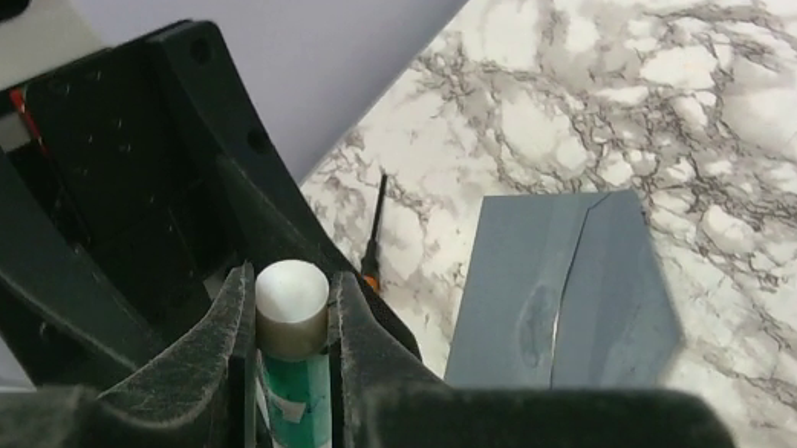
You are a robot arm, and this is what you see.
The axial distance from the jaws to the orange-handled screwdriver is 0.25 metres.
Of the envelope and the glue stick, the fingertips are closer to the glue stick.
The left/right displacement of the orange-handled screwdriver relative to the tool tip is 0.05 metres right.
